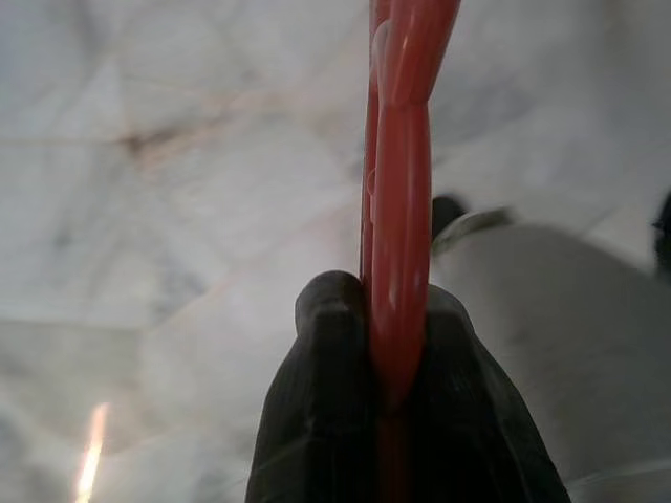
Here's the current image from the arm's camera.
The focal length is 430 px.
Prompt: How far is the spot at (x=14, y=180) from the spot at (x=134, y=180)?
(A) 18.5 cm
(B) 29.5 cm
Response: B

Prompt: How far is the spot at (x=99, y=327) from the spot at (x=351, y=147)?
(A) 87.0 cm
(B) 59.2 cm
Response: B

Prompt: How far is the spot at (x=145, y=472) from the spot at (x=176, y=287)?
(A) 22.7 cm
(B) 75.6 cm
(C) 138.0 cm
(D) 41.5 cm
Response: D

